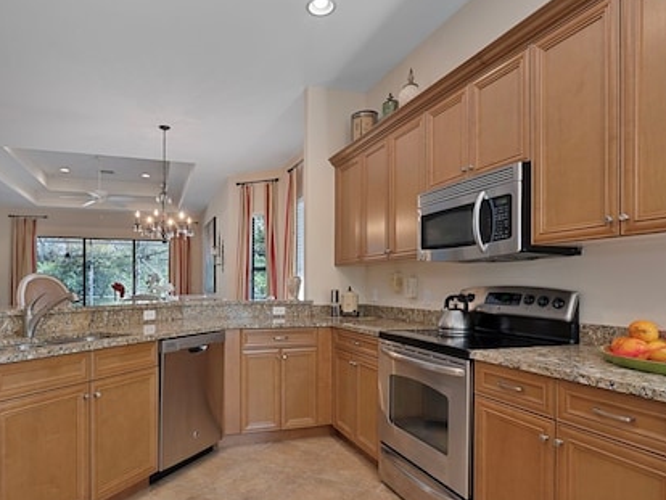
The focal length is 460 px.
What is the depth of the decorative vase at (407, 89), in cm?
299.5
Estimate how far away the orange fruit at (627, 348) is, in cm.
149.7
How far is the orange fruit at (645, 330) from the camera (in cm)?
155.3
